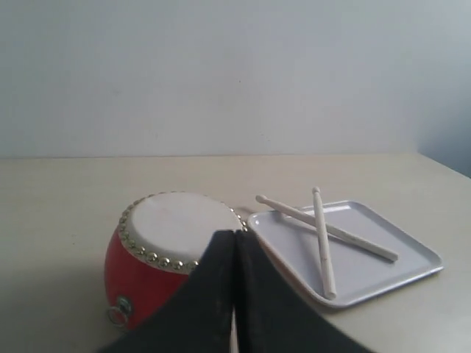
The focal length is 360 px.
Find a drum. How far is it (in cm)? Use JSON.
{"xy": [160, 238], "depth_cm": 31.0}
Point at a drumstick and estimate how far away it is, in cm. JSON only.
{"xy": [349, 238], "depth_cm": 55.4}
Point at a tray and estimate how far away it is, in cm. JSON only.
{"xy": [365, 276], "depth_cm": 49.1}
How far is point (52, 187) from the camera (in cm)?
55.5
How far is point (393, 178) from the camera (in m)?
0.861
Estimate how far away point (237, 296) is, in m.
0.098
